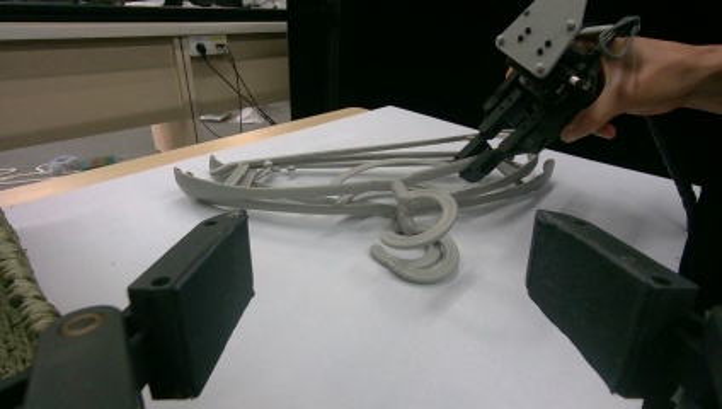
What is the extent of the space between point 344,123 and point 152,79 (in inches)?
48.46

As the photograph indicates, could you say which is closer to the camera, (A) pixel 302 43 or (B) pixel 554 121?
(B) pixel 554 121

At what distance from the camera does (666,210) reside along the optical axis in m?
0.42

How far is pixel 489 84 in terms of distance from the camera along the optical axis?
1068 mm

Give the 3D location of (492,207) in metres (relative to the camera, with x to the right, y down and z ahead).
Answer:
(0.145, 0.002, 0.407)

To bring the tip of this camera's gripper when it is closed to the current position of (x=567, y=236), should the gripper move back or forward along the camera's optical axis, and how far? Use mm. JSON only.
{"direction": "back", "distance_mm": 28}

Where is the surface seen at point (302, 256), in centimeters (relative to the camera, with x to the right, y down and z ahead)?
(-5.0, 4.4, 31.5)

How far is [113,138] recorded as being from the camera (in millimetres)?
2115

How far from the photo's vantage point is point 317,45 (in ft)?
4.70

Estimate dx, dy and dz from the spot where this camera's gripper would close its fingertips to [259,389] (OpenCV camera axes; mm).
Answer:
(-67, 97, 94)

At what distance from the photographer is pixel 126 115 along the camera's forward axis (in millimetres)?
1475

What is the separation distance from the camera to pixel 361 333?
0.808ft

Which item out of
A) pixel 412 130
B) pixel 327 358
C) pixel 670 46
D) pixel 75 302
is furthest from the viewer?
pixel 412 130

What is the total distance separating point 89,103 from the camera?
137.0 cm

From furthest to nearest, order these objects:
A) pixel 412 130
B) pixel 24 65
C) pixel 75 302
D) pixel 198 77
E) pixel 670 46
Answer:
pixel 198 77 > pixel 24 65 > pixel 412 130 > pixel 670 46 > pixel 75 302

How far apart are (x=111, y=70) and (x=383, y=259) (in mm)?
1534

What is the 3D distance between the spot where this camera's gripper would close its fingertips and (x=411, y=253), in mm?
219

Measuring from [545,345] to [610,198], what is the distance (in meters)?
0.28

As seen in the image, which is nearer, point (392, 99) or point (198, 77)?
point (392, 99)

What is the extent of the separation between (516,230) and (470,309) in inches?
5.17

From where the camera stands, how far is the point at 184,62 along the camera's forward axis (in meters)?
1.51

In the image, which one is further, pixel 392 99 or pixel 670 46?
pixel 392 99

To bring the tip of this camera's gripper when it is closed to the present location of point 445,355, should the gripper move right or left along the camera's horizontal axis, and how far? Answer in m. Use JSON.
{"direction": "right", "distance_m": 0.044}

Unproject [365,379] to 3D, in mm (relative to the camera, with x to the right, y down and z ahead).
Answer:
(2, 102, 216)

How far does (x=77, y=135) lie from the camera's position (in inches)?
54.66

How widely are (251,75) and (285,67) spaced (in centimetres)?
17.7

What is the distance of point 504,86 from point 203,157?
1.214ft
